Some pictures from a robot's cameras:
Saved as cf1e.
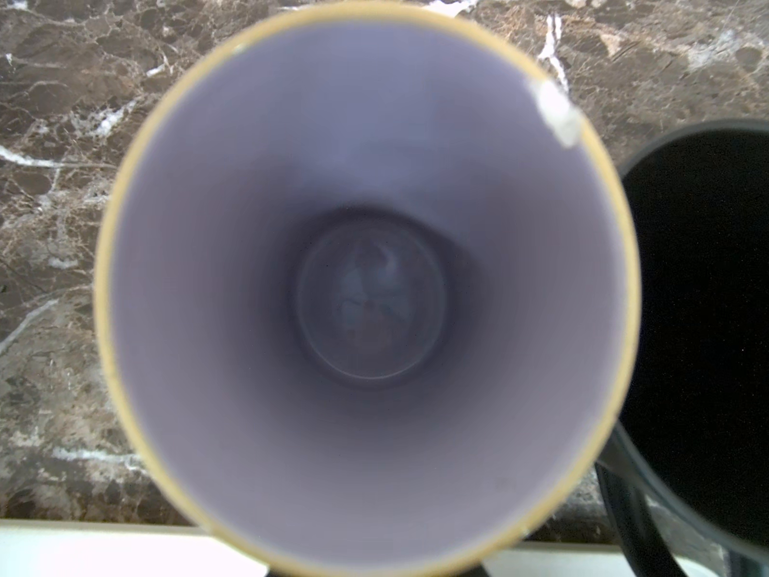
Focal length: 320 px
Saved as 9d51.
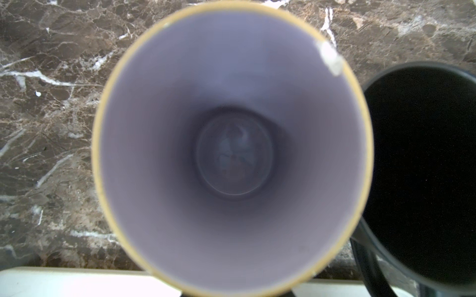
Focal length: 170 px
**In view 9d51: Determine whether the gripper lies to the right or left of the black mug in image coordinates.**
left

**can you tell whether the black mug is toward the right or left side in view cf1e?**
right

